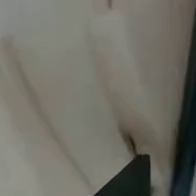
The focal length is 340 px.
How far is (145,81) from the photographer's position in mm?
102

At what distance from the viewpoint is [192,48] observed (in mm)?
96

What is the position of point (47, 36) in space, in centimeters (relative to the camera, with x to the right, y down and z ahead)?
(-1.4, -1.8, 10.3)

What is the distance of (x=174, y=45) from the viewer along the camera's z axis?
9.7 cm

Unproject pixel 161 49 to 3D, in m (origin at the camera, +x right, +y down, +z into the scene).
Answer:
(0.019, -0.014, 0.098)

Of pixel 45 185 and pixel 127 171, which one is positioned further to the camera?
pixel 45 185

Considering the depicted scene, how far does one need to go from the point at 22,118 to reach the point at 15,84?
0.01 metres

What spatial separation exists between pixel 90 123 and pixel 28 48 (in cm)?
2.9

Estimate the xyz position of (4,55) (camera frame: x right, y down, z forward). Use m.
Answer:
(-0.027, -0.012, 0.107)

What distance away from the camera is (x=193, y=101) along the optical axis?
100 mm

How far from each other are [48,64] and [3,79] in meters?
0.01

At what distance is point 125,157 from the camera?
11.2cm

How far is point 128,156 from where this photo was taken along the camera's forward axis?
0.367 ft

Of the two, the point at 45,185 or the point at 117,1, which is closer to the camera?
the point at 117,1

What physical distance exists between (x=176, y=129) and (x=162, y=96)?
1.2cm

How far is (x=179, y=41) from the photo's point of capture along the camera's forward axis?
0.10m

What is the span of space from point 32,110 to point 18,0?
1.30 inches

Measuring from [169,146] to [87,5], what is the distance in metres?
0.05

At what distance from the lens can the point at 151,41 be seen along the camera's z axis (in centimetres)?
9.8

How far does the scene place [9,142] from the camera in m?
0.12
